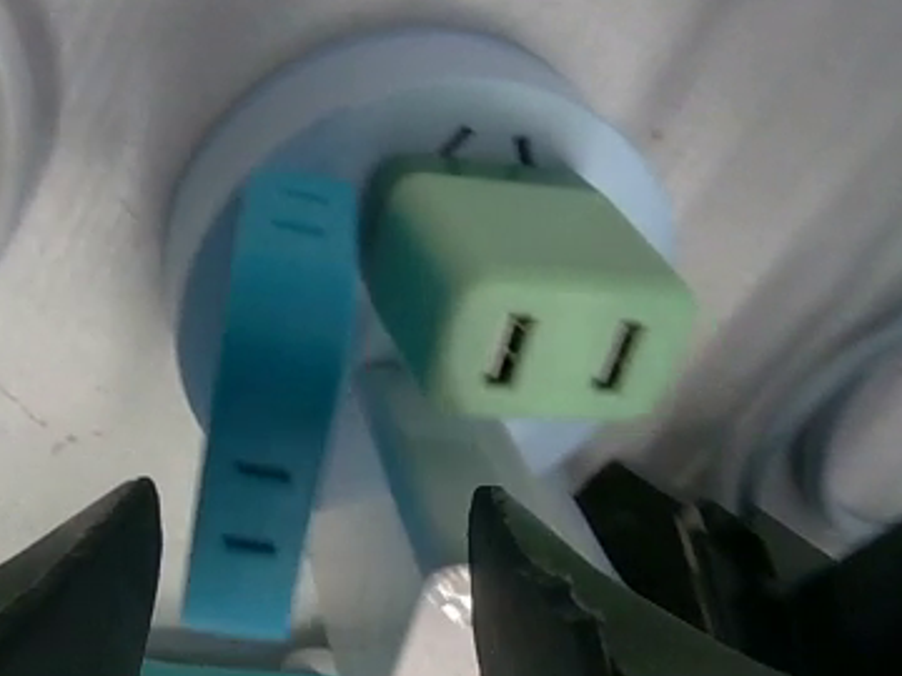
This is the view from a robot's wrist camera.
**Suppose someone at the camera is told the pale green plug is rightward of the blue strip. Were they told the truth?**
Yes.

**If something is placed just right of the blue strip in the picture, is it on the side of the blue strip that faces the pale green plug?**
Yes.

